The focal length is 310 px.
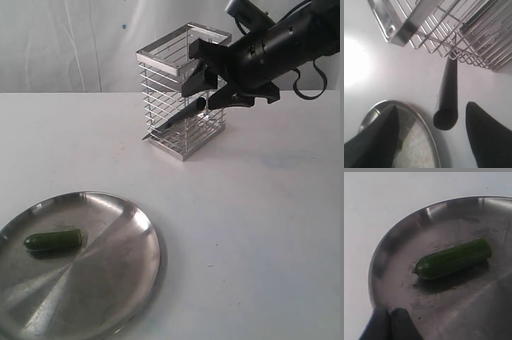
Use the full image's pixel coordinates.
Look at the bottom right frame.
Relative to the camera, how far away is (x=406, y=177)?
0.478 metres

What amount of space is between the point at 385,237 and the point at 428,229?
0.054 m

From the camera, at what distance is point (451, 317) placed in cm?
28.5

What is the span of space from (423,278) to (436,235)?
0.075 metres

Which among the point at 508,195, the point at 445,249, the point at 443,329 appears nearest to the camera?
the point at 443,329

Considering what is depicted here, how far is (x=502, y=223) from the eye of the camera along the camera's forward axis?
0.385 meters

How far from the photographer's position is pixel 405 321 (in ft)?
0.332

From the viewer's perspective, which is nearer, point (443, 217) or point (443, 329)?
point (443, 329)

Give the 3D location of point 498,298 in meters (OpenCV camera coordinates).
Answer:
(0.065, 0.040, 0.304)

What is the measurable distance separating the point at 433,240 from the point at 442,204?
0.193 ft

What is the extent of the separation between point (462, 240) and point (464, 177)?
15.5 centimetres

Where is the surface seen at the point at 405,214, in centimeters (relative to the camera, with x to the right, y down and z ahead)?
(-3.0, -5.5, 40.3)

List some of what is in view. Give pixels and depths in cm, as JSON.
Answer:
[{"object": "vegetable", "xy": [451, 258], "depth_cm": 31.2}]

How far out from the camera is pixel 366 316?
28.3 cm

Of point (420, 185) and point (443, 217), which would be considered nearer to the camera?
point (443, 217)

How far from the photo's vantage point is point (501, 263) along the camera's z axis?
0.338 meters

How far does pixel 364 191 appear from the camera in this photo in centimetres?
44.8

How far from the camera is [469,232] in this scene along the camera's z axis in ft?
1.224
